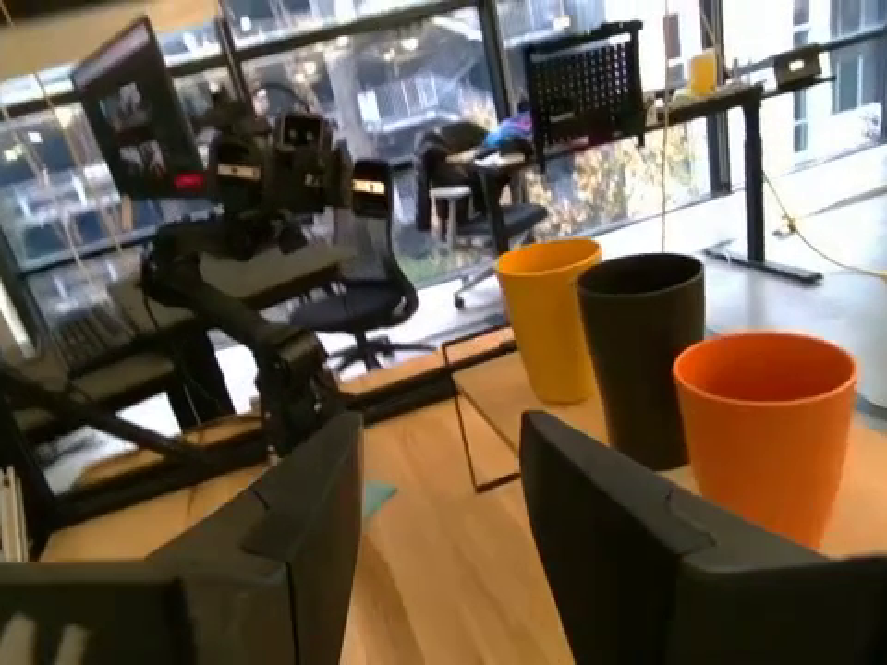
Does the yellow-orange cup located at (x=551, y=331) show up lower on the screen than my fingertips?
no

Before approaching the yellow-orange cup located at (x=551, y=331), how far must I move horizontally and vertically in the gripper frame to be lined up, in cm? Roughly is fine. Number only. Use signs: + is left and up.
-11, -11

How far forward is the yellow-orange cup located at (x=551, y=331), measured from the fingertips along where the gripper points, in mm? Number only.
345

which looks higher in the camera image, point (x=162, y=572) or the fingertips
the fingertips

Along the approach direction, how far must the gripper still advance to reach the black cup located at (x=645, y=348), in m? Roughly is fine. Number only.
0.24

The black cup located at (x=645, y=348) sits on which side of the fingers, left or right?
right

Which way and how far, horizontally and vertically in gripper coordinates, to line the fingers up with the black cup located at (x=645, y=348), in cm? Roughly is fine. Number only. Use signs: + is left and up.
-14, -8

